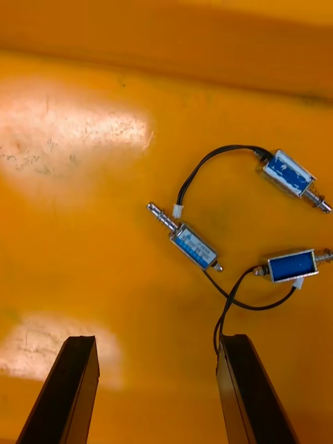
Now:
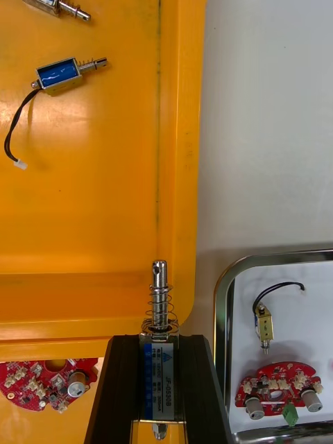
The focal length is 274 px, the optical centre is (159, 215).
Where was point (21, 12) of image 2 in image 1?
[254, 188]
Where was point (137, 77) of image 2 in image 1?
out of view
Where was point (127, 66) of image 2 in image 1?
out of view
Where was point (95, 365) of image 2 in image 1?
out of view
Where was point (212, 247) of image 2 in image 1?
out of view
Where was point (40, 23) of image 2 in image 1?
[272, 200]
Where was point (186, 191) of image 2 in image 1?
out of view
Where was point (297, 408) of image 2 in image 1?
out of view
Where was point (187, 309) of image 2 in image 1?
out of view
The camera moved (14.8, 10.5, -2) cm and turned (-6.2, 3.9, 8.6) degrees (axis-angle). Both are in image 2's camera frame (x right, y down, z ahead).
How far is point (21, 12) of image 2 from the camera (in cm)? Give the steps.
Match in image 1: (254, 188)
Lens distortion: small
Corrected for the turn = (254, 188) rotated by (6.2, -3.9, -8.6) degrees = (228, 146)
Shift in x = 228 − 21 = 207 px
Pixels from centre = 228 − 159 = 69 px
Depth = (focal length × move right − pixels from centre × move ahead) / shift = (274 × 14.8 − 69 × (-2)) / 207 = (4055.2 − (-138)) / 207 = 4193.2 / 207 = 20.3 cm
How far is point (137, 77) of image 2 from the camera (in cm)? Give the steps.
Match in image 1: out of view, so can't triangulate
Estimated depth ≈ 21.7 cm
